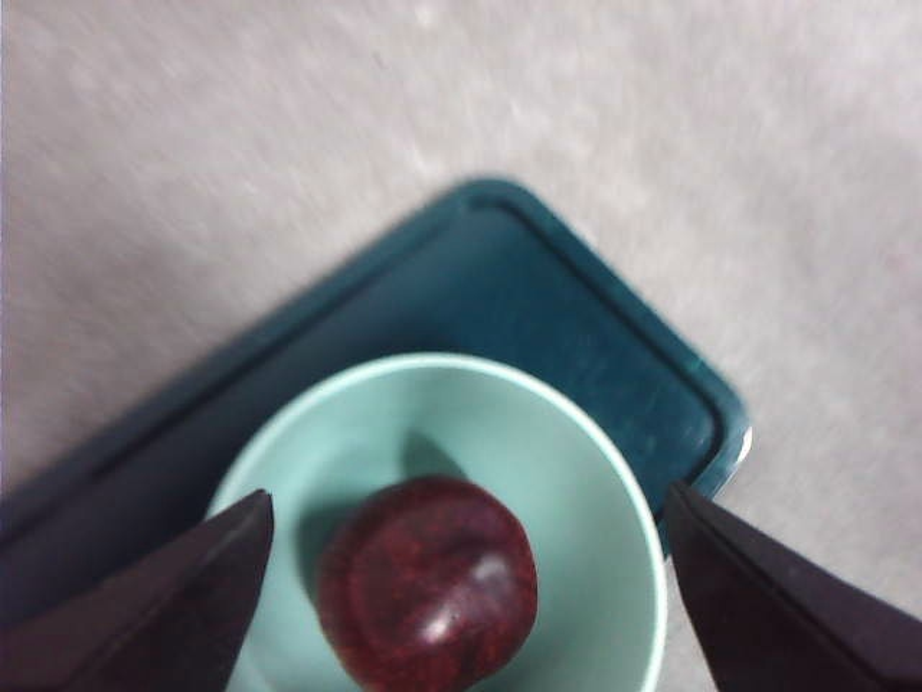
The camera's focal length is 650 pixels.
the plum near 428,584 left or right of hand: left
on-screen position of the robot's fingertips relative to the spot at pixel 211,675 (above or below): above
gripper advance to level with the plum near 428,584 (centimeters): 3.1
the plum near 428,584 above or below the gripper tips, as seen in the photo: below
